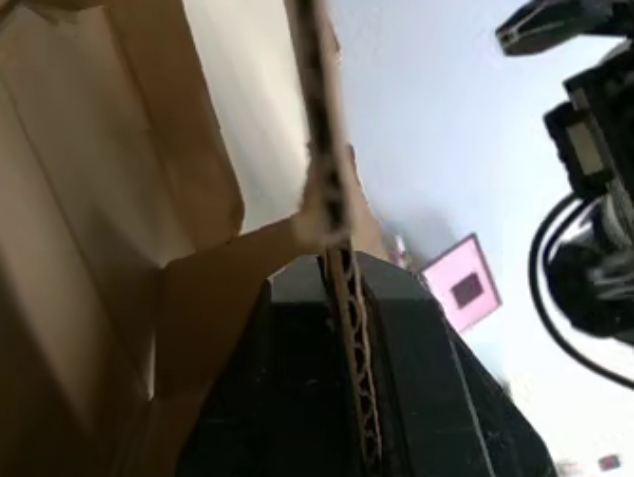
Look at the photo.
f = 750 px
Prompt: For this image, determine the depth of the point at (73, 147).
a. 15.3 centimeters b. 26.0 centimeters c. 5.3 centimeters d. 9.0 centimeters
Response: a.

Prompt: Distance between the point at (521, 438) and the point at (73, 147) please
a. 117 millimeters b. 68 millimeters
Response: a.

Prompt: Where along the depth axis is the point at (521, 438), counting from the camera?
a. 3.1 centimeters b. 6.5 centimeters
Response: b.

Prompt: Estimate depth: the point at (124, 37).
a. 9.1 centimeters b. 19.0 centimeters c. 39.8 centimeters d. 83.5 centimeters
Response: b.

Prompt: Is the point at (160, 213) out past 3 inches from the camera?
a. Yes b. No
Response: a.

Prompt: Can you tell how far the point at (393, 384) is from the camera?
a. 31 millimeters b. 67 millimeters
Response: b.

